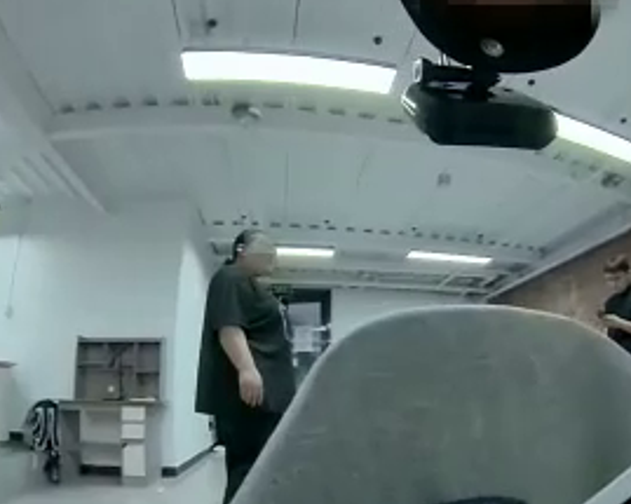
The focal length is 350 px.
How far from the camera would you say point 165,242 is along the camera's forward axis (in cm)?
387.8

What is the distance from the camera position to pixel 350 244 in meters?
4.998

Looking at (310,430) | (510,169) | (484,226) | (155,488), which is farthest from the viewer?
(484,226)

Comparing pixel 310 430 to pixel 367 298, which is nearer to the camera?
pixel 310 430

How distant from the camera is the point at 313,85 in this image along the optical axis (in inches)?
108.24

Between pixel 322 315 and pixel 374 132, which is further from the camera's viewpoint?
pixel 322 315

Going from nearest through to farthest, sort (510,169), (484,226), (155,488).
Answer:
(155,488) < (510,169) < (484,226)

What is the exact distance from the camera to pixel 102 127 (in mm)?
2790

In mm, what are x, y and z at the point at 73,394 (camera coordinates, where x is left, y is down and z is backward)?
(2461, 1274, -3081)

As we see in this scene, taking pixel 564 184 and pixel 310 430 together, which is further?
pixel 564 184

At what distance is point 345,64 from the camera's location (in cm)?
202.8

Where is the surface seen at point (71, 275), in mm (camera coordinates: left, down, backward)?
(2654, 143, -3617)

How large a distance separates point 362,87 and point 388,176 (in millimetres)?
1731

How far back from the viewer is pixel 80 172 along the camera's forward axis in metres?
3.515

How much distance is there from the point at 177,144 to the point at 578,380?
12.040 feet

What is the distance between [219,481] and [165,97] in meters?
3.303

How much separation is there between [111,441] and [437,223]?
4.602m

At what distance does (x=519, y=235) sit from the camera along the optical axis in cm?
482.0

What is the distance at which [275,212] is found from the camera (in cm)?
460.2

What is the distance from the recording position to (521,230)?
15.429ft

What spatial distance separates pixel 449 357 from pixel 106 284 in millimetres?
4094

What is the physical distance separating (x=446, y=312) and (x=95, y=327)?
4.007 metres

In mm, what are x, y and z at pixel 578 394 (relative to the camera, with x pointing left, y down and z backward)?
(-213, 109, -220)
